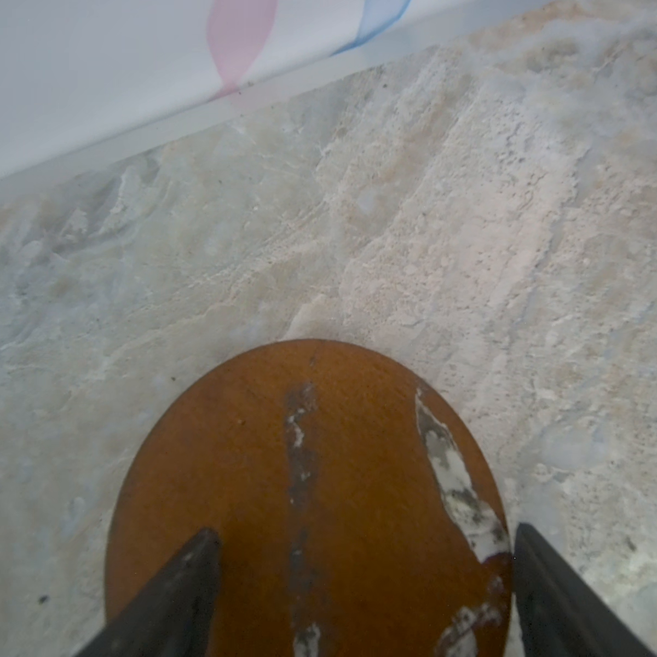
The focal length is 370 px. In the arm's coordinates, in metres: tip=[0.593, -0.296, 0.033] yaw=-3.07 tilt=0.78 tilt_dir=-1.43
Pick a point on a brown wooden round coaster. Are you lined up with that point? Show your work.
Brown wooden round coaster: pixel (310, 453)
Where the gripper would land, going straight down: (360, 542)
Offset right in the image ≈ -0.012 m
Offset up in the image ≈ 0.020 m
Image right, in the arm's axes = (cos(yaw), sin(yaw)) = (cos(-3.07), sin(-3.07)) = (-0.997, -0.072)
Image up, in the arm's axes = (-sin(yaw), cos(yaw)) = (0.072, -0.997)
Move = offset right · image right + offset up · image up = -0.012 · (-0.997, -0.072) + 0.020 · (0.072, -0.997) = (0.013, -0.019) m
Target = tip + move = (0.593, -0.296) + (0.013, -0.019) = (0.606, -0.315) m
Length of the move = √(0.013² + (-0.019)²) = 0.023 m
Lined up (within 0.02 m)? 0.023 ≥ 0.02, so no
